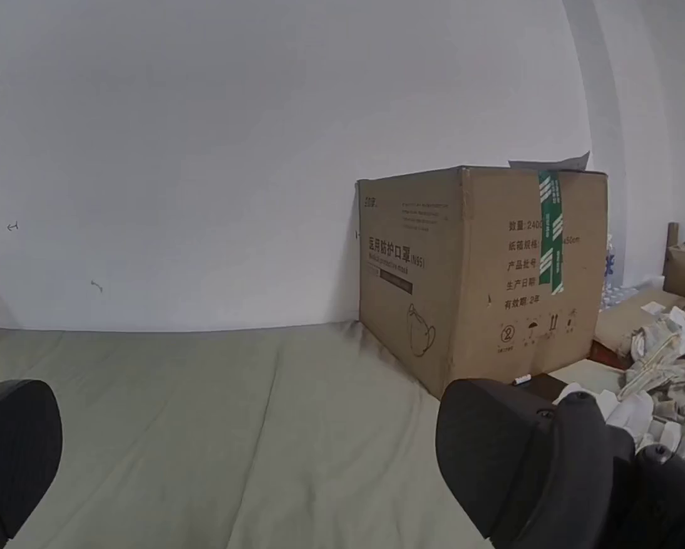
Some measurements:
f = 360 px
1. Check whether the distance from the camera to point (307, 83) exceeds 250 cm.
no
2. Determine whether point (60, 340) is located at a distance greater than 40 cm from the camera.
yes
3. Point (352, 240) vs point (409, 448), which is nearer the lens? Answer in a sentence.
Of point (352, 240) and point (409, 448), the camera is closer to point (409, 448).
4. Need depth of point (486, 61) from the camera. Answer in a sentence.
The estimated depth of point (486, 61) from the camera is 131.4 cm.
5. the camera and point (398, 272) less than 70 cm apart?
no
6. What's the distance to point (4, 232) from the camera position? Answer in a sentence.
In camera coordinates, point (4, 232) has a depth of 86.3 cm.
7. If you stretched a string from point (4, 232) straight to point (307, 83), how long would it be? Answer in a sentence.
In the real scene, point (4, 232) and point (307, 83) are separated by 125.6 cm, point to point.
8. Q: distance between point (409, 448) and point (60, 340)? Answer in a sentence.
The actual distance between point (409, 448) and point (60, 340) is close to 107.5 cm.
